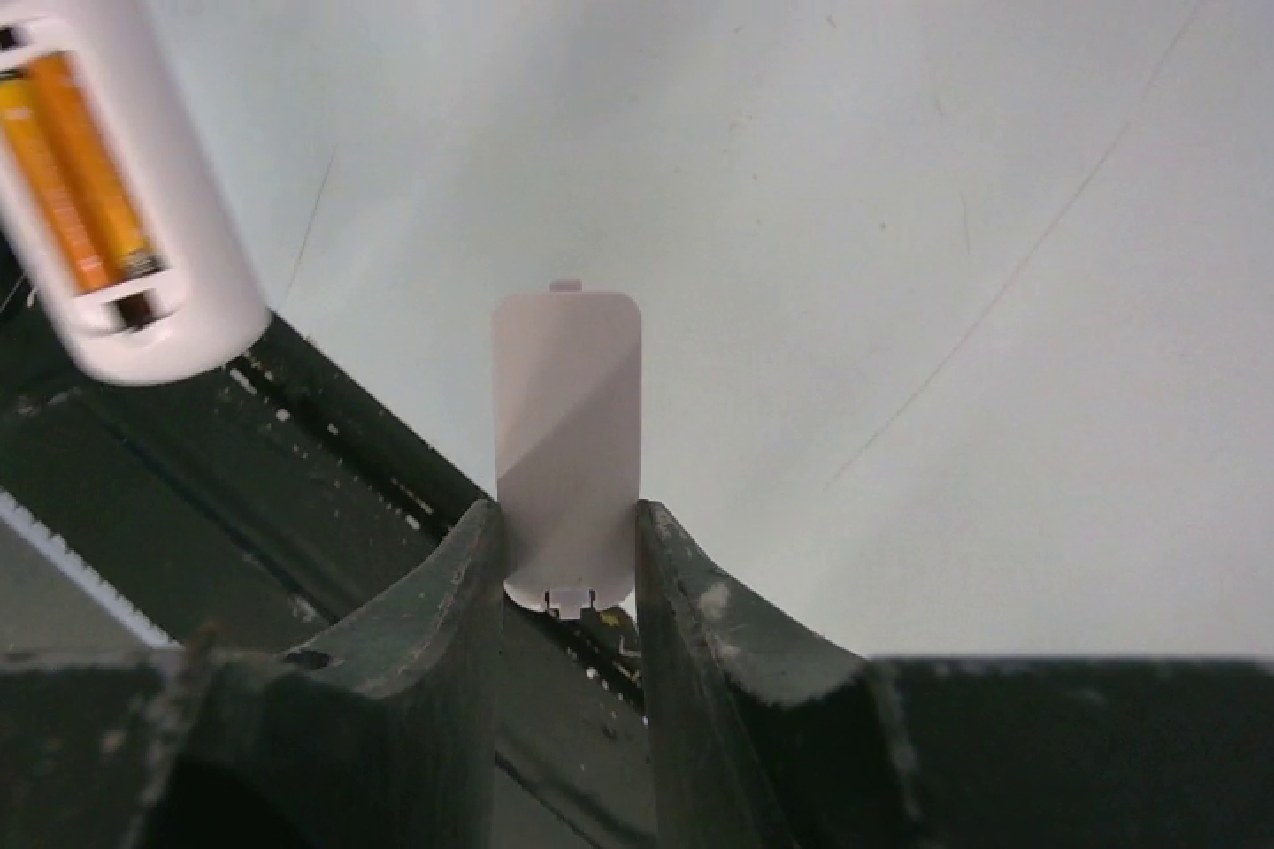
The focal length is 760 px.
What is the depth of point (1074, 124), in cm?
30.3
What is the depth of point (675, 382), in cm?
32.5
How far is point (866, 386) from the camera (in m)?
0.316
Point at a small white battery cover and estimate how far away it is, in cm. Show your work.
Pixel: (565, 328)
Opposite edges: (496, 450), (639, 450)
Apparent span = 639 - 496 = 143 px
True span ~ 2.7 cm
Distance from the camera = focal length * true span / apparent span = 760 * 2.7 / 143 = 14.3 cm
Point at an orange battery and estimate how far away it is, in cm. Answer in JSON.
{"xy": [7, 89], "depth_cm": 15.2}
